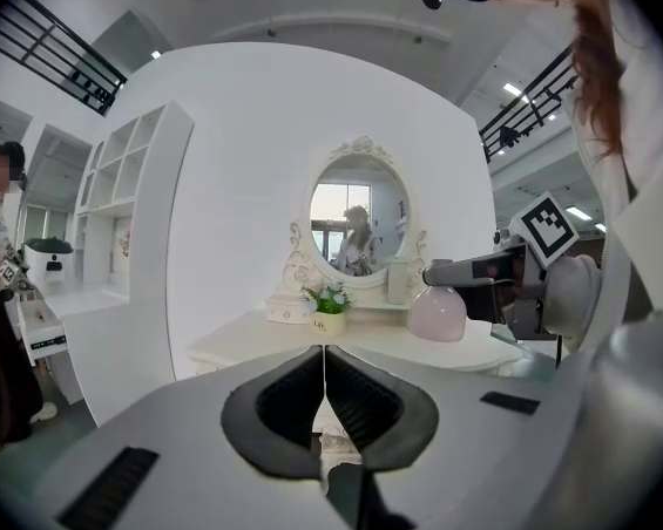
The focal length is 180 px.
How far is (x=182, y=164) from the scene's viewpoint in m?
0.795

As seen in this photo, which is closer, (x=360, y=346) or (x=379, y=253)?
(x=360, y=346)

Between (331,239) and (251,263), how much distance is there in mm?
393

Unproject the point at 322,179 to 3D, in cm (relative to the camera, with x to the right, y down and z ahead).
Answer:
(-4.2, -39.8, 77.6)

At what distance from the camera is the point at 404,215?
789mm

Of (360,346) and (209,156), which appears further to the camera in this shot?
(209,156)

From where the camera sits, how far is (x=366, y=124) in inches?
30.55

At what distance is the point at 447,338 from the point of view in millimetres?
196

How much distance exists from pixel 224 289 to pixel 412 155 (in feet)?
3.827

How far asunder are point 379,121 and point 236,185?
2.739 feet

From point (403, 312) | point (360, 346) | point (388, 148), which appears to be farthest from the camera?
point (388, 148)

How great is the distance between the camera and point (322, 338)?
54.4 centimetres

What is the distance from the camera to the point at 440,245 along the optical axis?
77.2 centimetres

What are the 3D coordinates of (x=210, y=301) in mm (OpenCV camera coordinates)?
(-618, 195, 795)

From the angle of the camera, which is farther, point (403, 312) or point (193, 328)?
point (193, 328)

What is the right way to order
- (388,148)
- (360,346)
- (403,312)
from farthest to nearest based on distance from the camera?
(388,148) → (403,312) → (360,346)

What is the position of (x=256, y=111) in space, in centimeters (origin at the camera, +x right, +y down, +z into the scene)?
(-43.6, -90.1, 78.8)

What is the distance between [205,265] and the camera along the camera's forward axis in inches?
31.32

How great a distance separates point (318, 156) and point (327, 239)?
0.421 metres

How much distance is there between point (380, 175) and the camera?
0.788 metres

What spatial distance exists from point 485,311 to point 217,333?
660 mm

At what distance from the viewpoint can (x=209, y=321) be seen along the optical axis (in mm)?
795

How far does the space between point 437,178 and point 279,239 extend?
0.844m
